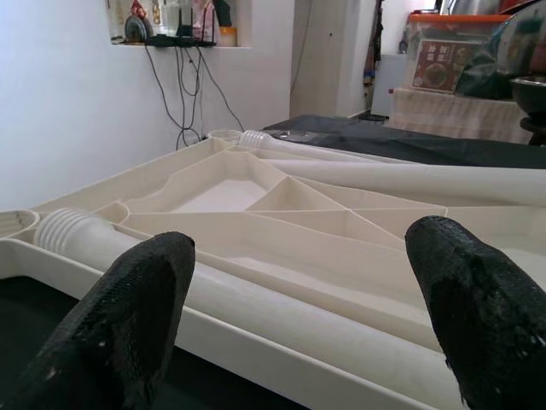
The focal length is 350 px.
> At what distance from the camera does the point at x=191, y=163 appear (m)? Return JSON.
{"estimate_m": 0.483}
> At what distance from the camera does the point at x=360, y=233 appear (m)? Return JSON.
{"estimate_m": 0.301}
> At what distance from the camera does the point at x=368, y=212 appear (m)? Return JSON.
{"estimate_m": 0.331}
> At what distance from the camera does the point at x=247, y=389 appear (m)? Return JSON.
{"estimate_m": 0.195}
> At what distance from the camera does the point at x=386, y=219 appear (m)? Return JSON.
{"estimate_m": 0.332}
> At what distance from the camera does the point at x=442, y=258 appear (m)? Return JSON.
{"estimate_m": 0.081}
